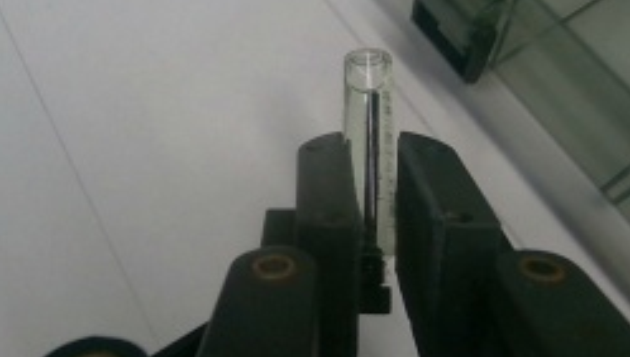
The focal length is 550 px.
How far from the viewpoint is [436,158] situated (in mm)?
92

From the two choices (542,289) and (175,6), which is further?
(175,6)

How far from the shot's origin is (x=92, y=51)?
0.174m

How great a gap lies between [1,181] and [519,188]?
149 mm

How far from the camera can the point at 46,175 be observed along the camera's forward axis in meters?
0.162

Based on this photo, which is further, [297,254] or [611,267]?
[611,267]

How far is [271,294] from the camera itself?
65mm

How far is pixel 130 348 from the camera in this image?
0.061 m

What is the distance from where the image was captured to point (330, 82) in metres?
0.162

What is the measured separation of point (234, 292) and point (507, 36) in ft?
0.322

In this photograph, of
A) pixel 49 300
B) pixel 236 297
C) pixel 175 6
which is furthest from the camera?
pixel 175 6

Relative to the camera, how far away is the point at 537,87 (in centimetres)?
13.6

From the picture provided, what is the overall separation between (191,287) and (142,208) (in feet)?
0.088

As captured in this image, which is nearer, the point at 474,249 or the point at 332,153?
the point at 474,249

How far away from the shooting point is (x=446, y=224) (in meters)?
0.073

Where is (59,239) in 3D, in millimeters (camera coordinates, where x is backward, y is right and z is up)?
(-156, -72, -17)

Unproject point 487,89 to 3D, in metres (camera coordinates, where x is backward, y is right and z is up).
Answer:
(-0.156, 0.049, 0.025)

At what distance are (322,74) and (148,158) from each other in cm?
5.7

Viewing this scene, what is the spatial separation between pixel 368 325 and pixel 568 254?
0.054 meters

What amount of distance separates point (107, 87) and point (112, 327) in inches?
2.84

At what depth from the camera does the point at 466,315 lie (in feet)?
0.248

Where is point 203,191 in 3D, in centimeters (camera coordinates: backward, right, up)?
(-15.6, -3.1, -0.3)

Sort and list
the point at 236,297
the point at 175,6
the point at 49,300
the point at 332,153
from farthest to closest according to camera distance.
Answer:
the point at 175,6 > the point at 49,300 > the point at 332,153 > the point at 236,297
